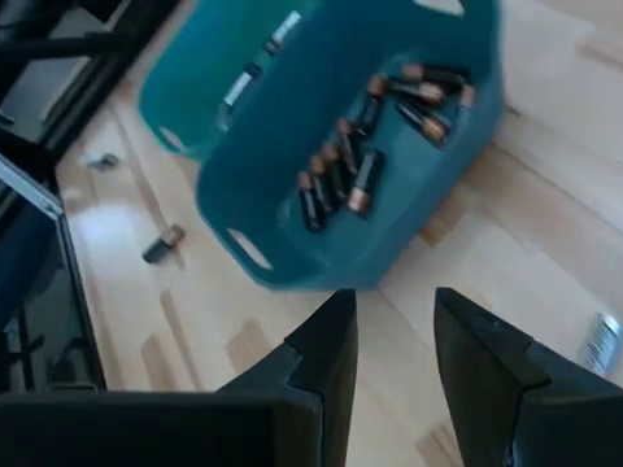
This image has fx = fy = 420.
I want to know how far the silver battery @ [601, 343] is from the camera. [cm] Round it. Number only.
19

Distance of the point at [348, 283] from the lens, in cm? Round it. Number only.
25

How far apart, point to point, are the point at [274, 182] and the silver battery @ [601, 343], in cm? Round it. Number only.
25

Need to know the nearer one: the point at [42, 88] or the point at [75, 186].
point at [75, 186]

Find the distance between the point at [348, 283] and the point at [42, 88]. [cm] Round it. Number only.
83

